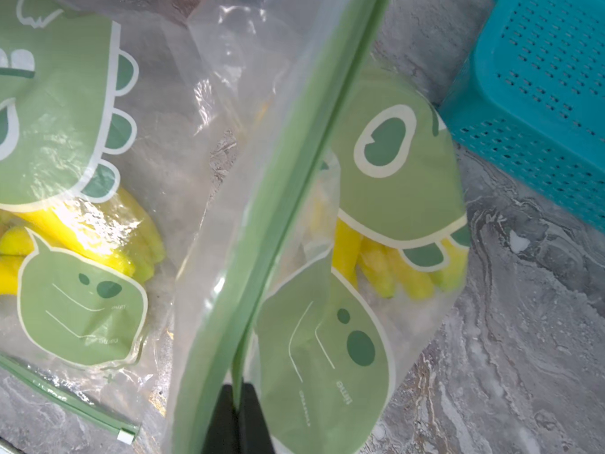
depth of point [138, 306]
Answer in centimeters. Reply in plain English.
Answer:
22.6 centimetres from the camera.
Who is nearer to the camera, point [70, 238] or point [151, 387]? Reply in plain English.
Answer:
Point [70, 238].
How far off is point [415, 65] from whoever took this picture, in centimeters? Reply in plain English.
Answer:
Somewhere near 34.6 centimetres.
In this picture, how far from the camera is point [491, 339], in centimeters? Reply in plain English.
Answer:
Around 34.1 centimetres.
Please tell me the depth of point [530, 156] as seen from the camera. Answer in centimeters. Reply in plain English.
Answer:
It's 29.7 centimetres away.
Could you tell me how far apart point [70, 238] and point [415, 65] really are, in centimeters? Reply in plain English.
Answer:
35.8 centimetres or so.
